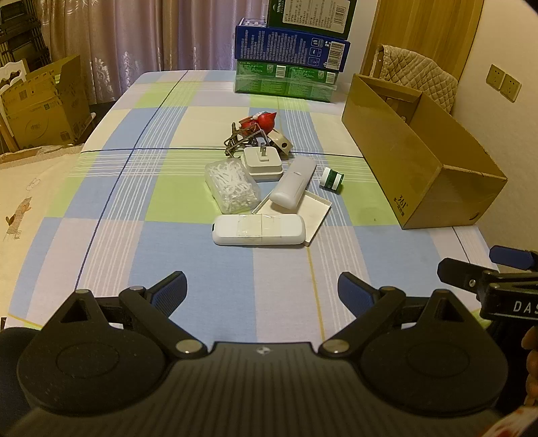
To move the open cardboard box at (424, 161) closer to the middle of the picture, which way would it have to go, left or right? left
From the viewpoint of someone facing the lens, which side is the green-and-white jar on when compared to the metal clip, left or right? left
